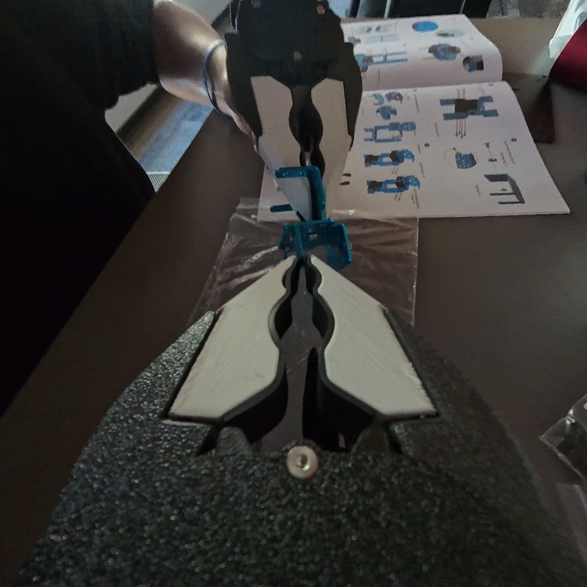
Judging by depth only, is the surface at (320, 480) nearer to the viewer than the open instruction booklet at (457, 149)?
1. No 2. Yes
2.
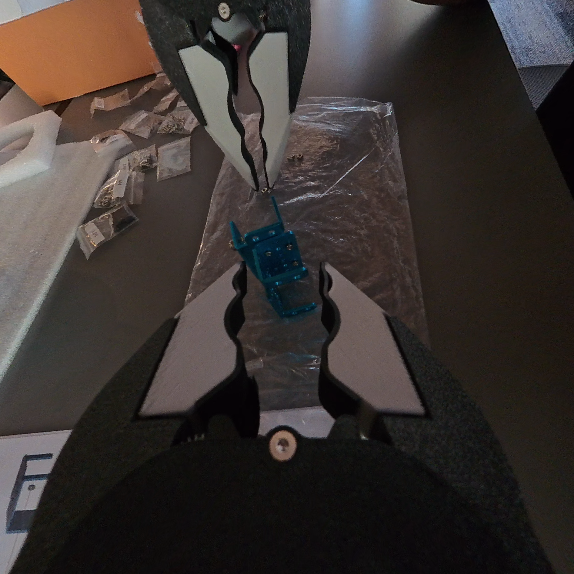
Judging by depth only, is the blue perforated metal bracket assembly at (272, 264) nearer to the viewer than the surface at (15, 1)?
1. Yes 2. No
1.
